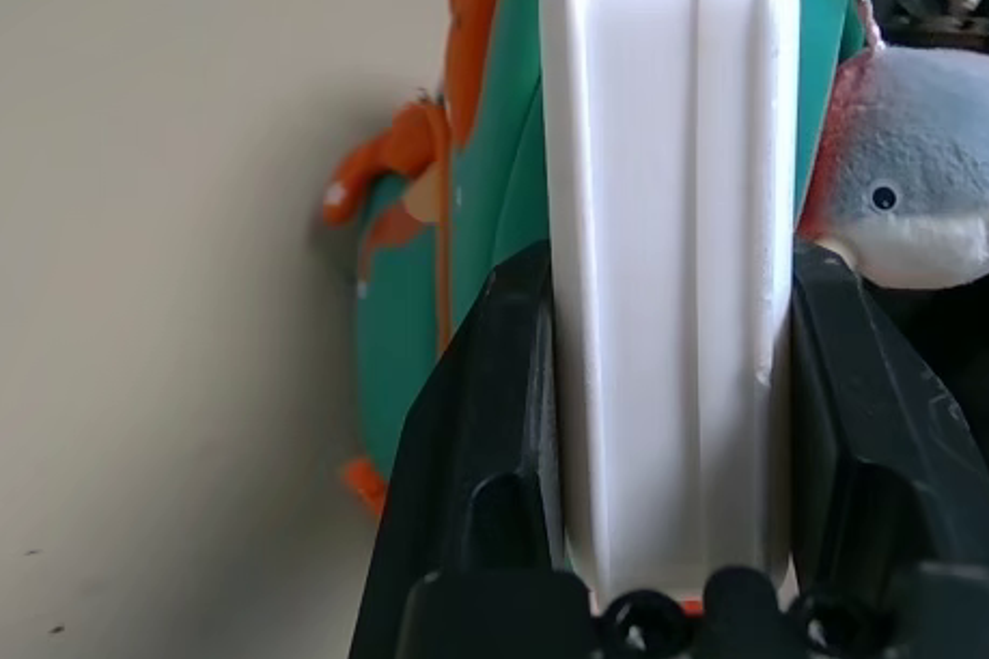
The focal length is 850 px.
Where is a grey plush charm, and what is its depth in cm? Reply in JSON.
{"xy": [955, 153], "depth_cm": 20.5}
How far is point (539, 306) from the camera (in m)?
0.10
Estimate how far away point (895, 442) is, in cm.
7.9
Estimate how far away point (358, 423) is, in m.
0.34
